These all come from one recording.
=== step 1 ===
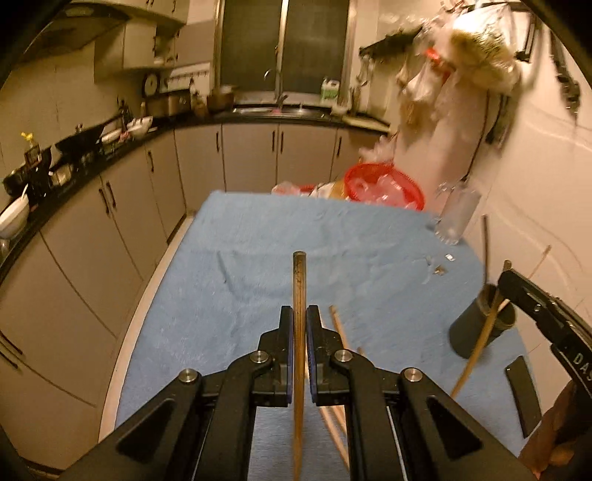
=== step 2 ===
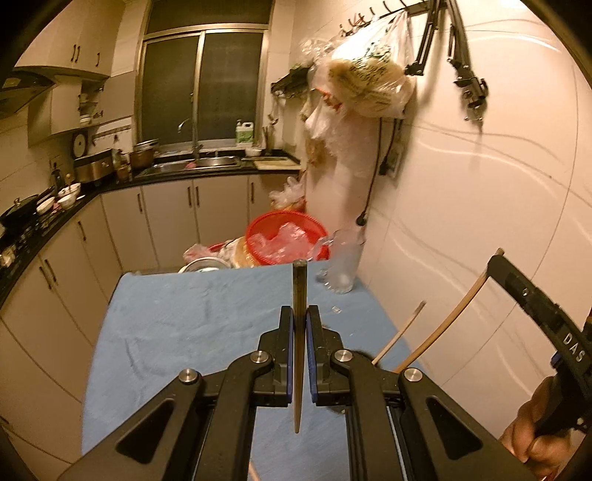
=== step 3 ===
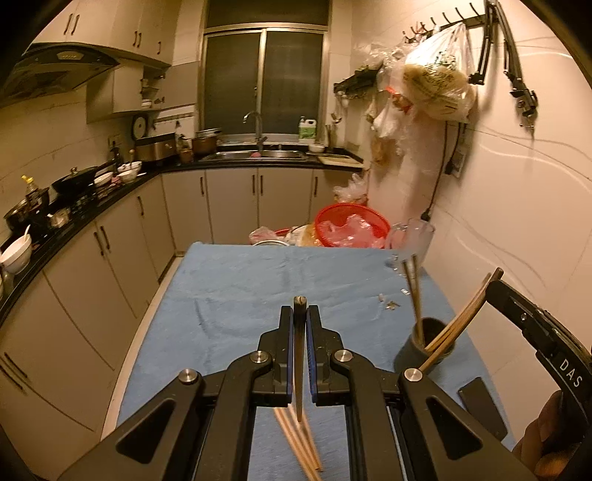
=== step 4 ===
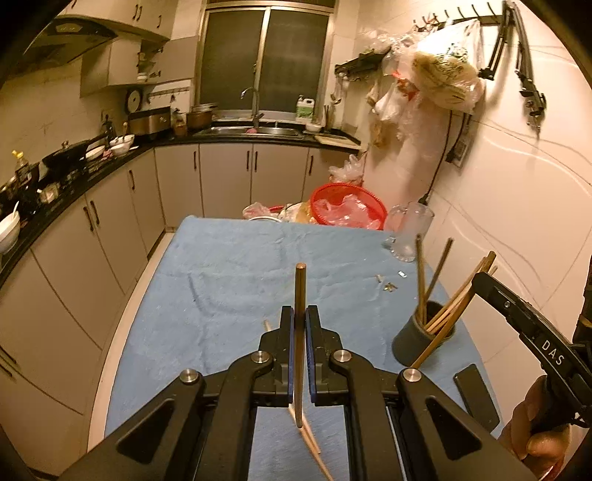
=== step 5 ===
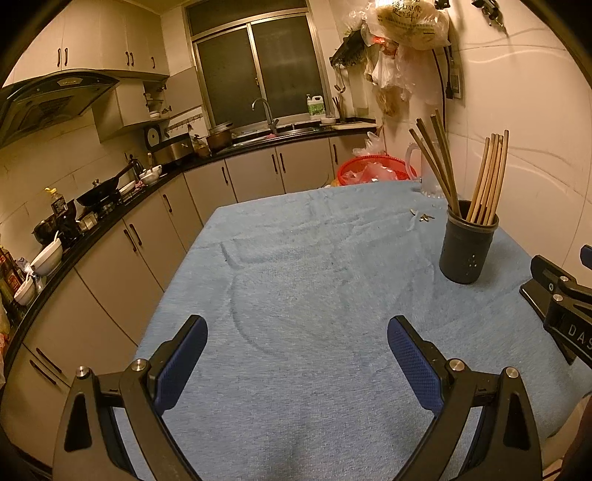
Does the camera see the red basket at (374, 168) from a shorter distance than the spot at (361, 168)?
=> yes
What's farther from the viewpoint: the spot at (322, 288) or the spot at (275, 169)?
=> the spot at (275, 169)
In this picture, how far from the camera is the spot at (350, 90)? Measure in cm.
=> about 151.1 centimetres
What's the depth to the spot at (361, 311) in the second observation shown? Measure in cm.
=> about 53.3 centimetres
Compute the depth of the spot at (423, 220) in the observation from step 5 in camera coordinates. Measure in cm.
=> about 41.6 centimetres
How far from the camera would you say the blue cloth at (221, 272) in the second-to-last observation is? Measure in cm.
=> about 45.4 centimetres
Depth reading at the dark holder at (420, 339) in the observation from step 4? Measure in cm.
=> about 29.1 centimetres
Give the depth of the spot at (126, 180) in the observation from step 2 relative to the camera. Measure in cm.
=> about 116.7 centimetres
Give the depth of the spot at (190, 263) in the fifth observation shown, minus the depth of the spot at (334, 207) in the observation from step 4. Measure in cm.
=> -36.6 centimetres
